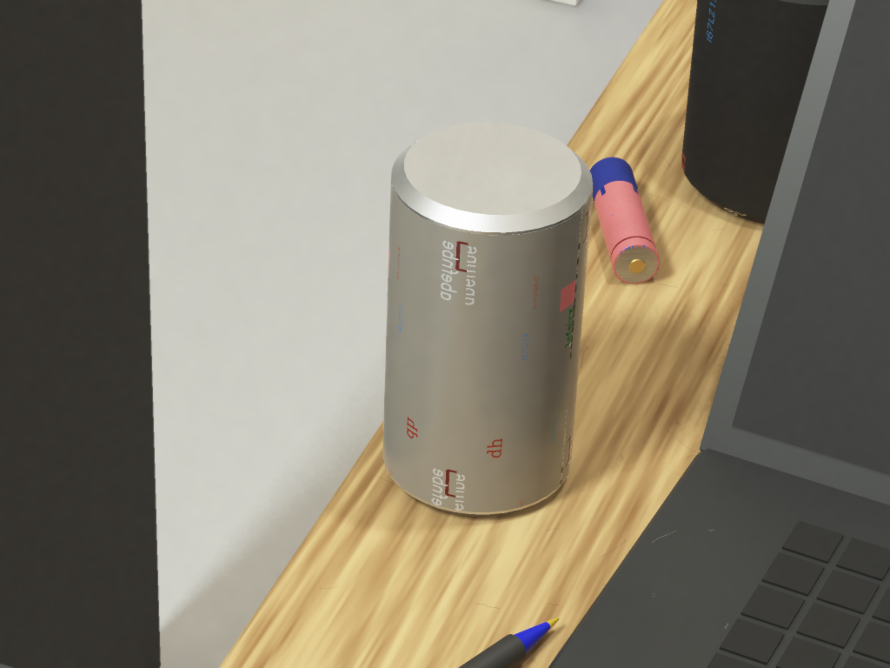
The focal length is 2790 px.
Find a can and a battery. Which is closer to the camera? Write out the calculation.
Can: at (484, 316), depth ≈ 90.2 cm
Battery: at (623, 221), depth ≈ 108.0 cm
Comparison: 90.2 < 108.0
Answer: can
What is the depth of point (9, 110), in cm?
139.4
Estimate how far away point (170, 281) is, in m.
2.16
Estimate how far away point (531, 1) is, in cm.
255.5
